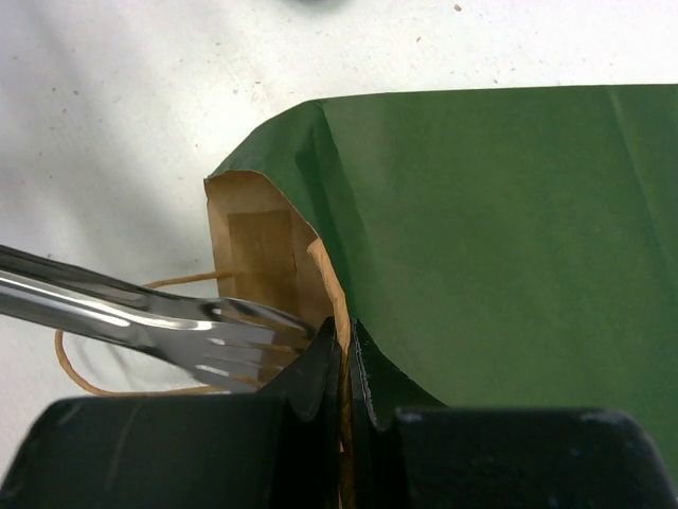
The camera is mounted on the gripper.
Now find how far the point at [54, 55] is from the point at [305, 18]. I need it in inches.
It's about 7.6 inches.

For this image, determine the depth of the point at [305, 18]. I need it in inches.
That's 13.2 inches.

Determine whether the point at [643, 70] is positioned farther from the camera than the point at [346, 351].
Yes

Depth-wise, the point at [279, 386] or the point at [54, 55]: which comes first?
The point at [279, 386] is nearer the lens.

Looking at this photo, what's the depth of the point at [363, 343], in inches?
4.6 inches or so.

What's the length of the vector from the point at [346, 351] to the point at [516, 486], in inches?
~3.3 inches

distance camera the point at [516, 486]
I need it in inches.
Depth: 1.2 inches.

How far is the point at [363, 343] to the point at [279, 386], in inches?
Around 1.4 inches.

